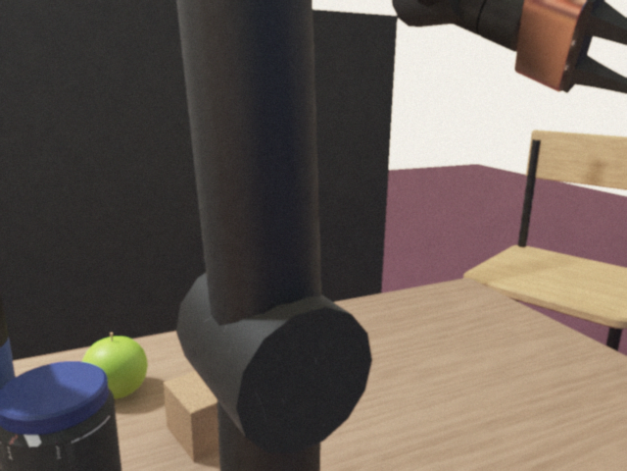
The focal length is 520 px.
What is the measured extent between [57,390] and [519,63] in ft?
1.798

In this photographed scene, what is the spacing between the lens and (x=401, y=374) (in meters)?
0.643

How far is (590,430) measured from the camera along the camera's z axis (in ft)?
1.789

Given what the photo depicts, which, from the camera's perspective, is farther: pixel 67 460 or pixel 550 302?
pixel 550 302

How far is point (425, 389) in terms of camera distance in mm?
613

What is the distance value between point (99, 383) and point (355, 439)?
0.267 metres

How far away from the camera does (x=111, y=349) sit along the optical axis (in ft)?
1.852

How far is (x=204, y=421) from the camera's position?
48.6 centimetres

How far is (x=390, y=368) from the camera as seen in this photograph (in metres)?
0.655

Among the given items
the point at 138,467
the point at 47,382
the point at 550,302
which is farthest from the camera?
the point at 550,302

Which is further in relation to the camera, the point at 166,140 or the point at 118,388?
the point at 166,140

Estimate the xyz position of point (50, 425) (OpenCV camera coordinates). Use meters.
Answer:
(-0.174, 0.126, 0.343)

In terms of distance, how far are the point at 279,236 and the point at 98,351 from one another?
397 mm

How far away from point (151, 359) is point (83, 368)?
0.279 metres

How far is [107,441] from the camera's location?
376mm

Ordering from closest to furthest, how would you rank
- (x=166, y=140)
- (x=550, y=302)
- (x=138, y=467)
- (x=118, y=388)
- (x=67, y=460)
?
(x=67, y=460) < (x=138, y=467) < (x=118, y=388) < (x=166, y=140) < (x=550, y=302)

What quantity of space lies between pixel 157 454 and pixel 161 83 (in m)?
0.658

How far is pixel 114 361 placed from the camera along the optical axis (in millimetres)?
557

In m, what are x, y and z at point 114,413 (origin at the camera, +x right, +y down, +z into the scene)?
(-0.149, 0.133, 0.388)

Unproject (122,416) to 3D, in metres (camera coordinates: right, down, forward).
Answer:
(-0.204, 0.194, 0.555)

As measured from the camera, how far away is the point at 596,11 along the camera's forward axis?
48.2 cm

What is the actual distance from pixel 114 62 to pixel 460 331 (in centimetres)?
72.0

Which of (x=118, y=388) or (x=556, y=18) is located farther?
(x=118, y=388)
